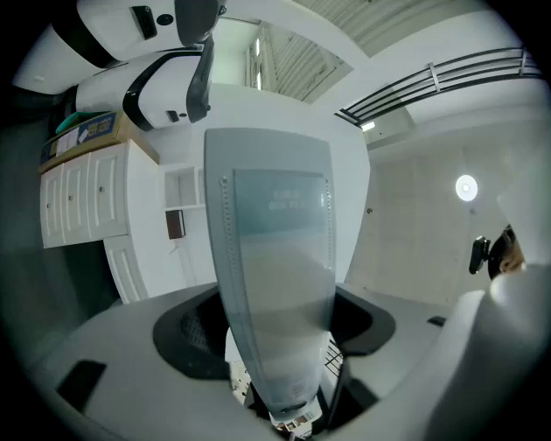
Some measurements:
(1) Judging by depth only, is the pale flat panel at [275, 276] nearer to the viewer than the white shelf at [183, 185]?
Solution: Yep
